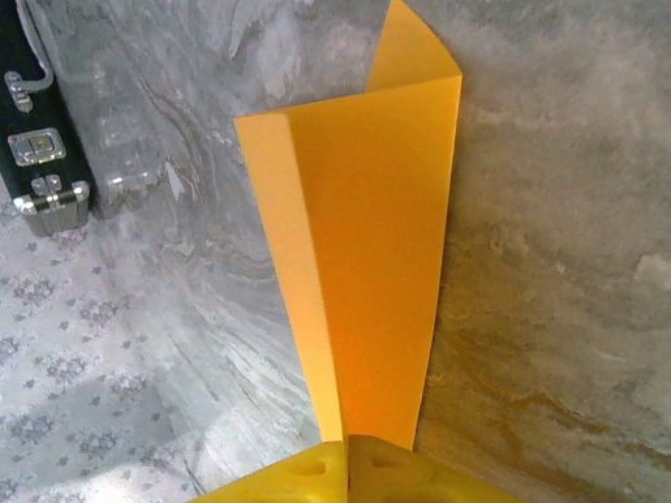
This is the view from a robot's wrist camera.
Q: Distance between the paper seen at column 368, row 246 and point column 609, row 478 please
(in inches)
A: 2.1 in
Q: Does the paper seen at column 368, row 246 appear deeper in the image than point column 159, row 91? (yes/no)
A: No
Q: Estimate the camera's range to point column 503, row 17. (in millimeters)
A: 67 mm
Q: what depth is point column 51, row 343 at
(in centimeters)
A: 68.6 cm
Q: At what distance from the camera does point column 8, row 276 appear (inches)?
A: 26.5 in
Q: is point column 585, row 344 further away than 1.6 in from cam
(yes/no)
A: Yes
